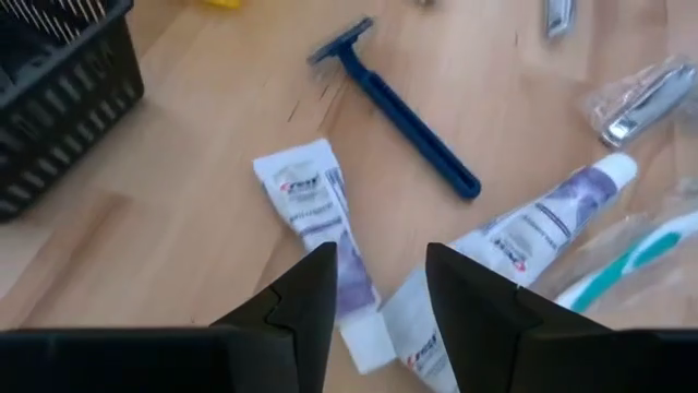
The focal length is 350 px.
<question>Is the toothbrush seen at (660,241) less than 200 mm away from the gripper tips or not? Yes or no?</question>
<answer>Yes.</answer>
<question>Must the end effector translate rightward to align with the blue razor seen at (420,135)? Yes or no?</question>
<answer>Yes.</answer>
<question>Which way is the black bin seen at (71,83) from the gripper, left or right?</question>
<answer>Left.</answer>
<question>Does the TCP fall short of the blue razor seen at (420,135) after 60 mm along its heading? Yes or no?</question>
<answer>Yes.</answer>
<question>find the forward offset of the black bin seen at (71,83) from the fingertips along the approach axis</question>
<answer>4.2 cm.</answer>
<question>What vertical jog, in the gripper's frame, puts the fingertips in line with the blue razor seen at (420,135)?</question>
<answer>Up 2.6 cm.</answer>
